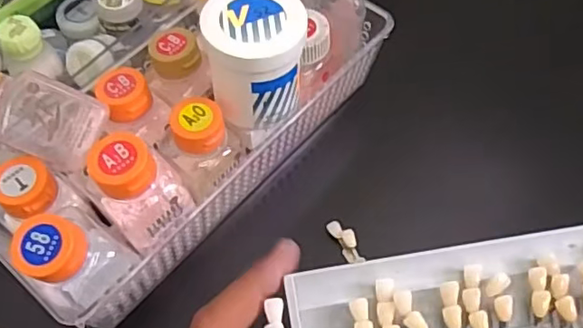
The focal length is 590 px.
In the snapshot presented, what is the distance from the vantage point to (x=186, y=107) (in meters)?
0.328

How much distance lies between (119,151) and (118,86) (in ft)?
0.222

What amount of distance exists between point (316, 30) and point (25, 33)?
7.04 inches

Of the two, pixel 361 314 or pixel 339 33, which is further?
pixel 339 33

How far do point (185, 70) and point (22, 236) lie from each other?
13.9 centimetres

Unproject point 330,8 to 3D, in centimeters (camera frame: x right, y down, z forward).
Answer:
(2.6, -10.2, 38.4)

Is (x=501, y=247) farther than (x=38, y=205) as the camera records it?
No

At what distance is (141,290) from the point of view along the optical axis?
33.2cm

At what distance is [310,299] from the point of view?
0.259 m

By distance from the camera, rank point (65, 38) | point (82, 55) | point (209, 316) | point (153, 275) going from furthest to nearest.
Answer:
point (65, 38)
point (82, 55)
point (153, 275)
point (209, 316)

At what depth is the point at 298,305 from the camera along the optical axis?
0.258 metres

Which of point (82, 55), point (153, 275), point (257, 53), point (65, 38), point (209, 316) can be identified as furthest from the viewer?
point (65, 38)

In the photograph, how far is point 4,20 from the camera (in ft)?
1.186

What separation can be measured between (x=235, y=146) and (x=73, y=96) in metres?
0.095

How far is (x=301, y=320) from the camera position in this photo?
0.259 metres

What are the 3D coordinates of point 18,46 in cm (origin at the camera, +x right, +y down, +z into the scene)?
(-16.7, -7.2, 35.9)

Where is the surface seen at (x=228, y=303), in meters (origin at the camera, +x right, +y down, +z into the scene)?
(-0.027, 0.060, 0.251)

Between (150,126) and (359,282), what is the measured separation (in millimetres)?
171

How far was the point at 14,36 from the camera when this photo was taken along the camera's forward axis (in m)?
0.357

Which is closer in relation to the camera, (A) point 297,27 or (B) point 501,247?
(B) point 501,247

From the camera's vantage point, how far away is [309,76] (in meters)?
0.374

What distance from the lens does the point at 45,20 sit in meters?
0.420

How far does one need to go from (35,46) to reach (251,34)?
155 mm
